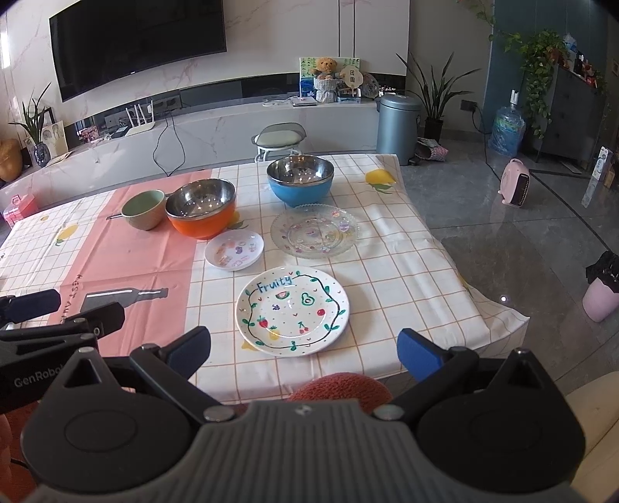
The spot at (198, 23) from the spot at (214, 113), distance? In metres, please.
Answer:
about 0.6 m
Can you estimate how far the spot at (205, 96) is from the spot at (400, 155)? In metres, please.
Answer:
about 1.3 m
Answer this for the image: the spot at (198, 23) closer to the camera than the spot at (204, 89)? Answer yes or no.
Answer:
yes
How far from the spot at (235, 221) is the spot at (468, 373)? In metres, please.
Answer:
about 0.5 m
Give the depth of the spot at (205, 96) relative to the camera. In metres, please.
Answer:
about 1.6 m
the depth at the spot at (235, 221)? In metres, please.
Answer:
about 0.5 m
What is the depth value of the spot at (214, 113)? In metres, please.
Answer:
about 1.5 m
Quick one: the spot at (400, 155) or the spot at (468, 373), which is farther out from the camera?
Answer:
the spot at (400, 155)
